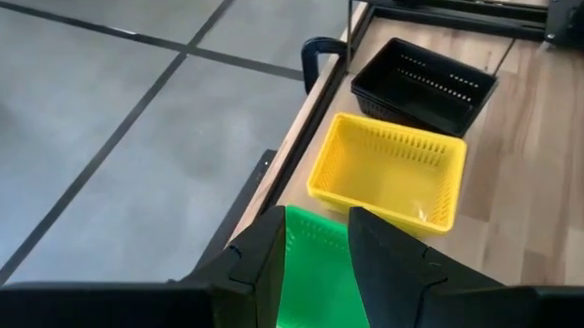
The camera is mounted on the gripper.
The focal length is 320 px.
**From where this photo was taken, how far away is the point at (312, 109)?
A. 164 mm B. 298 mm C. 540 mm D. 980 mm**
C.

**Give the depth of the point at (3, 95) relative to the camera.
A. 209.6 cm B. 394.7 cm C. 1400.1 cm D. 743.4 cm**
A.

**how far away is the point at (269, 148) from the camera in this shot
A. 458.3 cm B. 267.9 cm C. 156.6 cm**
C.

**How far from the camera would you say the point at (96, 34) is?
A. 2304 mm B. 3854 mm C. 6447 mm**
A.

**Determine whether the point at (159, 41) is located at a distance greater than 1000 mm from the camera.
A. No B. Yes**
B.

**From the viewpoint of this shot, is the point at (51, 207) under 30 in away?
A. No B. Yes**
A.

